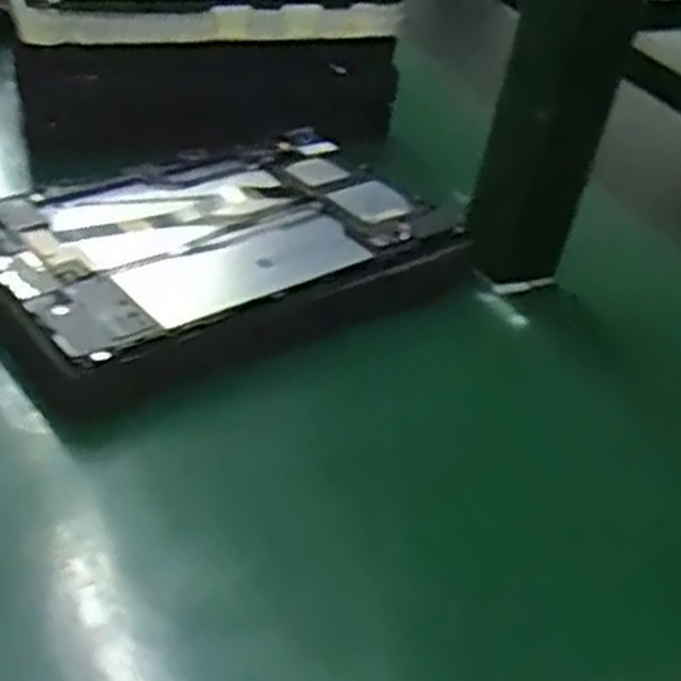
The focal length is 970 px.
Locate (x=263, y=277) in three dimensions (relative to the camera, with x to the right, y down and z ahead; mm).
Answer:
(-39, -31, 480)

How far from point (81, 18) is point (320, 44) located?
0.509 ft

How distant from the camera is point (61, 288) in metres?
0.44

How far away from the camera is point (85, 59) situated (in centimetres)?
57.9

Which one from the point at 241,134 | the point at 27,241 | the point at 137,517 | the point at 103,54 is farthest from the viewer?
the point at 241,134

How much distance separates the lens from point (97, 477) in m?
0.38

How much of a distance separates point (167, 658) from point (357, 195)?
1.021 ft

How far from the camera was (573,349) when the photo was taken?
0.54 metres

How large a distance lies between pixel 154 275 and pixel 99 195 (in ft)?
0.28

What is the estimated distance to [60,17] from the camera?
56.5 centimetres

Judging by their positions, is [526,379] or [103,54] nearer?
[526,379]

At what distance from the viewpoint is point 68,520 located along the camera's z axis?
0.36 metres

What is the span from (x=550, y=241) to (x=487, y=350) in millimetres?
77

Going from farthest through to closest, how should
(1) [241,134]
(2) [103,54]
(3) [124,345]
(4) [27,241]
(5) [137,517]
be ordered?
1. (1) [241,134]
2. (2) [103,54]
3. (4) [27,241]
4. (3) [124,345]
5. (5) [137,517]

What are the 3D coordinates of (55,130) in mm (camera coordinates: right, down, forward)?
(-181, -133, 599)

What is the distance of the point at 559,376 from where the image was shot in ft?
1.70

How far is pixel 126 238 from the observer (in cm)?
49.2

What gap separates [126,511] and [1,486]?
2.08 inches

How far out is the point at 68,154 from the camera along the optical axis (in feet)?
1.99

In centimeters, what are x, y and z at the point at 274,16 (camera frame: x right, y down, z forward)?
(-4.3, -20.8, 61.1)

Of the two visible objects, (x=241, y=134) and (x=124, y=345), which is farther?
(x=241, y=134)

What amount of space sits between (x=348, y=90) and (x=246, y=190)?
0.513 ft

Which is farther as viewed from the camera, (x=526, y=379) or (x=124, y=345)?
(x=526, y=379)
